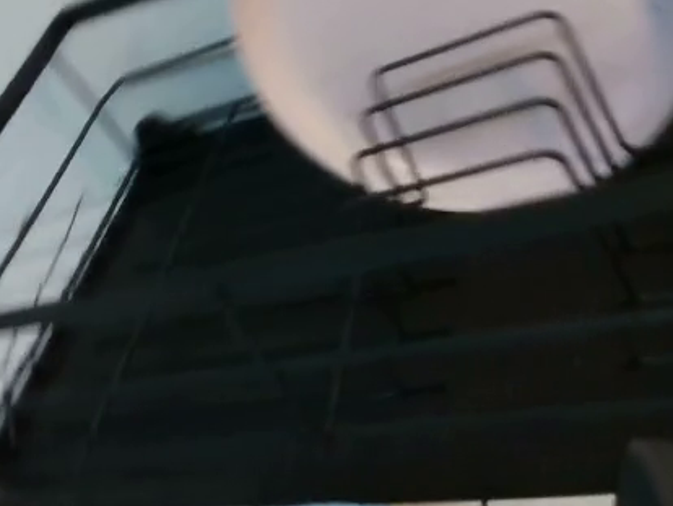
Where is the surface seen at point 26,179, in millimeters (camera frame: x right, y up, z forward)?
(-234, 55, 733)

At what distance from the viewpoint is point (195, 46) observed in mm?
632

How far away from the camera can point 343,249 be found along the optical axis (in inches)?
12.14

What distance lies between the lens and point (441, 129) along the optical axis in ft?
1.568

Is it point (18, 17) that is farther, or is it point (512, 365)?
point (18, 17)

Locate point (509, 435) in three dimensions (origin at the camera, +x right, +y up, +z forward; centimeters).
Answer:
(6.6, -7.0, 38.5)

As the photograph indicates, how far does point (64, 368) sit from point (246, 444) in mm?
170

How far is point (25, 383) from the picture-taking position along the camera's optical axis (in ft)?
1.824

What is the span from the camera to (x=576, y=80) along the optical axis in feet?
1.489

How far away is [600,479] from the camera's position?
372 mm

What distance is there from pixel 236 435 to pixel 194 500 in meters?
0.036

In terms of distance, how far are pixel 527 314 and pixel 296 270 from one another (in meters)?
0.145

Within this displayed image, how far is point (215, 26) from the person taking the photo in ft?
2.033

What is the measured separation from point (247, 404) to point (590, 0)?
0.237 m

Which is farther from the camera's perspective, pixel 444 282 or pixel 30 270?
pixel 30 270

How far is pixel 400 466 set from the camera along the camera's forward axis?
40.0 centimetres

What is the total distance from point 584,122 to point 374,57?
10.3 centimetres

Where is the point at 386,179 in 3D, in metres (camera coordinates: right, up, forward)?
(0.025, 0.037, 0.502)

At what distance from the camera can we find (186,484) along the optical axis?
1.449 ft

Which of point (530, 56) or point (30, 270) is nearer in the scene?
point (530, 56)

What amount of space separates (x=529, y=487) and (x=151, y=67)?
394 mm
